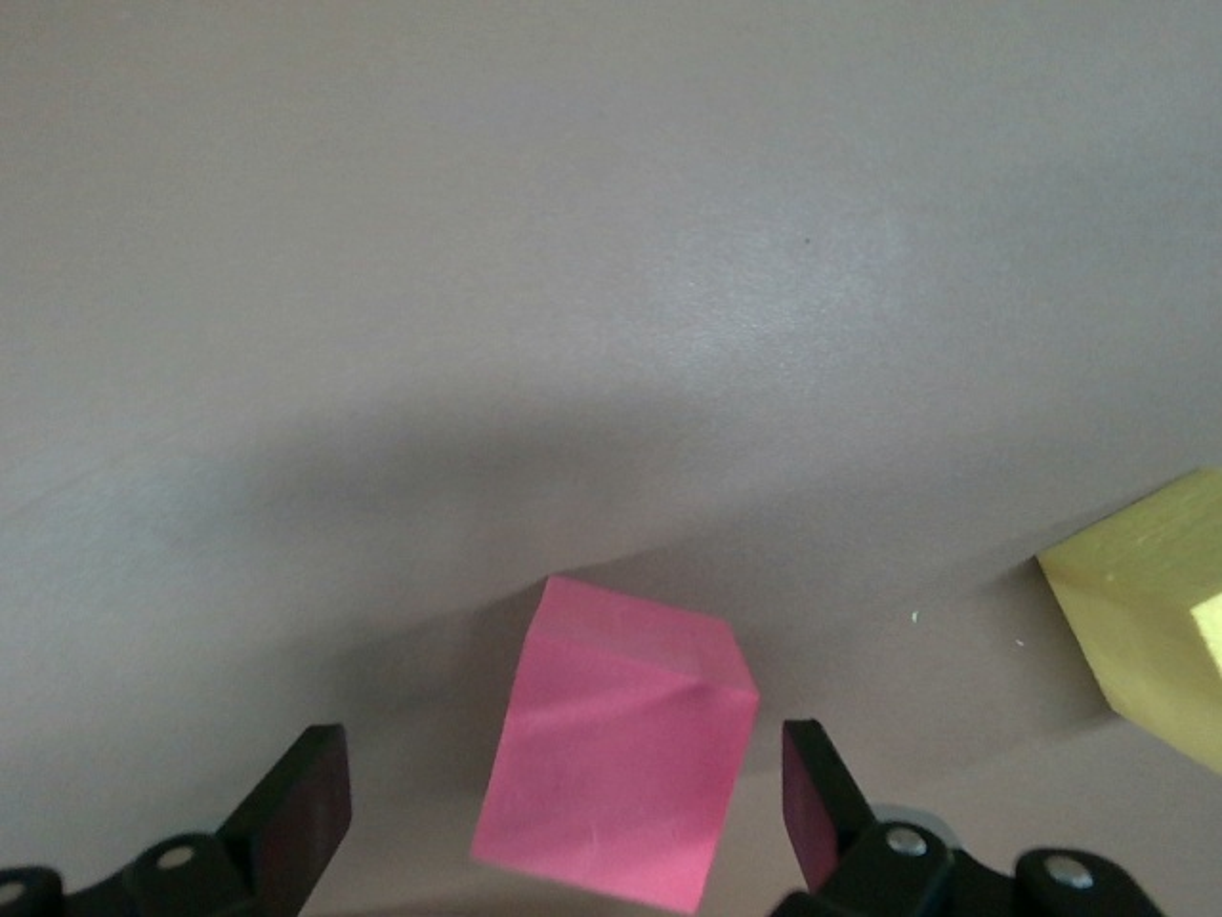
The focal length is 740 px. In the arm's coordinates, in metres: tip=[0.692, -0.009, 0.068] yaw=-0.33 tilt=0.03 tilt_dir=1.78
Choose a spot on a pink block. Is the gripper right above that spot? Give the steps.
Pink block: at (634, 702)
Going straight down, the gripper lands at: (572, 696)
Error right in the image ≈ 0.015 m
Error up in the image ≈ -0.001 m
Image right, in the arm's axes = (cos(yaw), sin(yaw)) = (cos(-0.33), sin(-0.33)) = (0.946, -0.324)
Image up, in the arm's axes = (-sin(yaw), cos(yaw)) = (0.324, 0.946)
Move = error right × image right + error up × image up = 0.015 × (0.946, -0.324) + (-0.001) × (0.324, 0.946) = (0.014, -0.006) m
New position = tip + move = (0.692, -0.009) + (0.014, -0.006) = (0.706, -0.015) m
Distance to move = √(0.014² + (-0.006)²) = 0.015 m
Lined up (within 0.02 m)? 0.015 < 0.02, so yes
